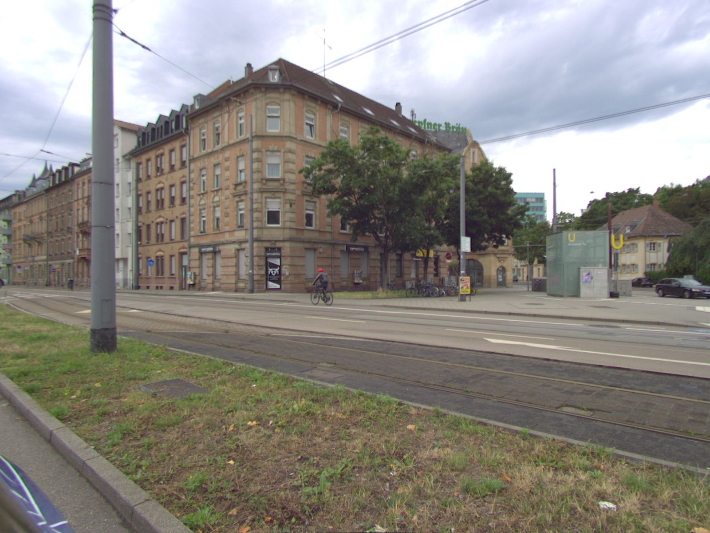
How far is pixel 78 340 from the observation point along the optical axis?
32.0 ft

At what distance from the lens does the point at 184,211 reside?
41.3 m

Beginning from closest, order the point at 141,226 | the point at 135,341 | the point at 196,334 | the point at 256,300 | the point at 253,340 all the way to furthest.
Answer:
1. the point at 135,341
2. the point at 253,340
3. the point at 196,334
4. the point at 256,300
5. the point at 141,226

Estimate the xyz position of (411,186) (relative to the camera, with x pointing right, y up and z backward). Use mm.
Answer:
(3637, 5033, -28405)

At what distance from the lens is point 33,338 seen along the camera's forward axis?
982 centimetres

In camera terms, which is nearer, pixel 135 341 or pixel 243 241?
pixel 135 341

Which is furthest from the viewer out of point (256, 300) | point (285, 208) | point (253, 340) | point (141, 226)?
point (141, 226)

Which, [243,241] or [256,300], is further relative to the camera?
[243,241]

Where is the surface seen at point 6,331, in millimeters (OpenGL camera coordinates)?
(-8607, -1557, -11342)

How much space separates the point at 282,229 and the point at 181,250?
1343 centimetres

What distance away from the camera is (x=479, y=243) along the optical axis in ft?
126

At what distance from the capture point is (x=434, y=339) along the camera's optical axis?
10029mm

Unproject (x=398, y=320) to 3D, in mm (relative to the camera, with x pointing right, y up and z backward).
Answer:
(1493, -1777, -14935)

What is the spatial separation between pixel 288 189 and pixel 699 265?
53.5m

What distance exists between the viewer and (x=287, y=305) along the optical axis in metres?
23.5

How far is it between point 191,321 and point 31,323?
174 inches

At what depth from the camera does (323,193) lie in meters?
31.1

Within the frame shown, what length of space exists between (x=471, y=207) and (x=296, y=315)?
76.4ft

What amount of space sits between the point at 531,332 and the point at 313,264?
25.6 metres

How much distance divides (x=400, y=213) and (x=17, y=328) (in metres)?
22.0

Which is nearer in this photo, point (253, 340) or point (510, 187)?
point (253, 340)

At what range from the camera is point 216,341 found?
10.1 m

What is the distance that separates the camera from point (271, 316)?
16363 mm
